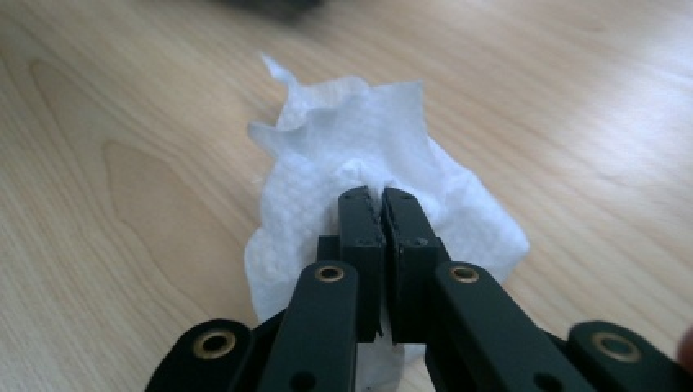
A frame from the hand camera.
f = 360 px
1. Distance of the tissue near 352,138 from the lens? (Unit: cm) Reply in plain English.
Depth: 11.2 cm.
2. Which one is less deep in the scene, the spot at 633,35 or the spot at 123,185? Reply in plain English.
The spot at 123,185 is closest.
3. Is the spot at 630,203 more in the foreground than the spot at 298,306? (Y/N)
N
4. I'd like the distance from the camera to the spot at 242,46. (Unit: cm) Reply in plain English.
Depth: 16.1 cm.
